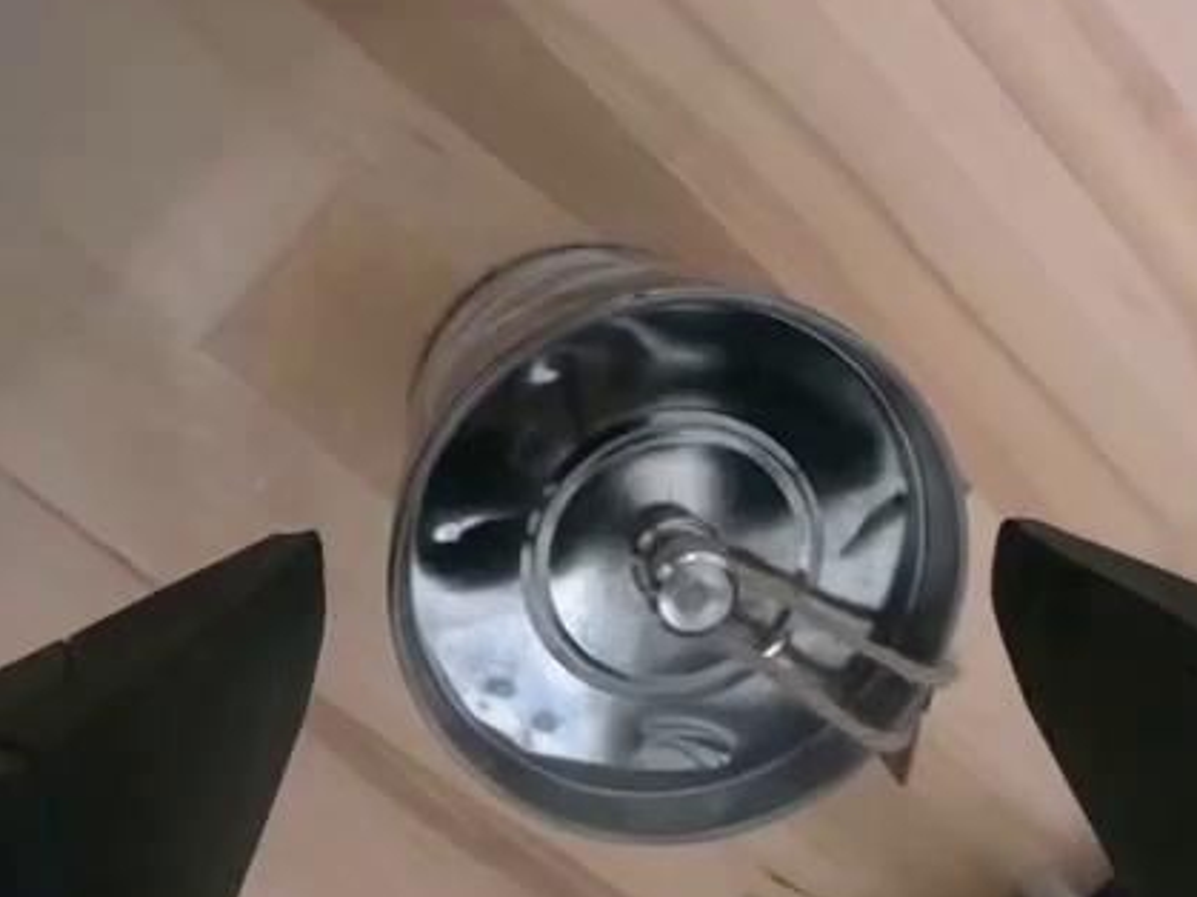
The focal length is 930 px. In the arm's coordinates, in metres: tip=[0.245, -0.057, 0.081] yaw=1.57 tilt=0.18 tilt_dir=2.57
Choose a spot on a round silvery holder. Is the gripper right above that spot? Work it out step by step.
Round silvery holder: at (661, 569)
Going straight down, the gripper lands at: (656, 531)
Gap right in the picture ≈ 0.000 m
Gap up in the picture ≈ -0.004 m
Picture right, in the arm's axes = (cos(yaw), sin(yaw)) = (cos(1.57), sin(1.57)) = (0.001, 1.000)
Picture up, in the arm's axes = (-sin(yaw), cos(yaw)) = (-1.000, 0.001)
Move = gap right * picture right + gap up * picture up = 0.000 * (0.001, 1.000) + (-0.004) * (-1.000, 0.001) = (0.004, 0.000) m
New position = tip + move = (0.245, -0.057) + (0.004, 0.000) = (0.249, -0.057) m
Distance to move = sqrt(0.004^2 + 0.000^2) = 0.004 m
Lined up (within 0.02 m)? 0.004 < 0.02, so yes
